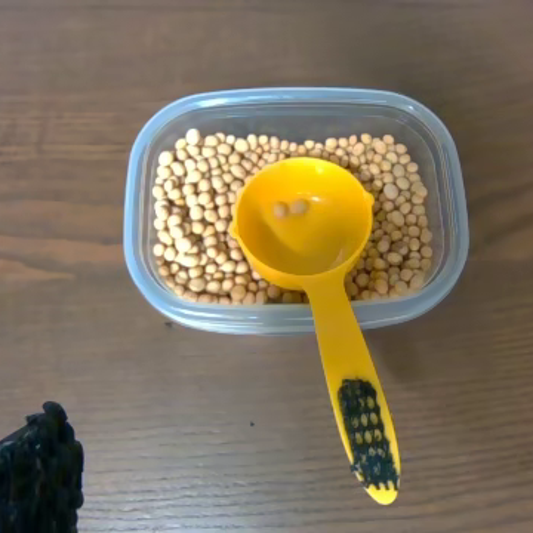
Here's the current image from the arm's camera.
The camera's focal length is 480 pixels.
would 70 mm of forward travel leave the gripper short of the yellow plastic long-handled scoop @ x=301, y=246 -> Yes.
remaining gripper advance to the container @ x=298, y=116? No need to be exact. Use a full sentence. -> In the gripper's forward direction, the gap from the tips to the container @ x=298, y=116 measures 19 cm.
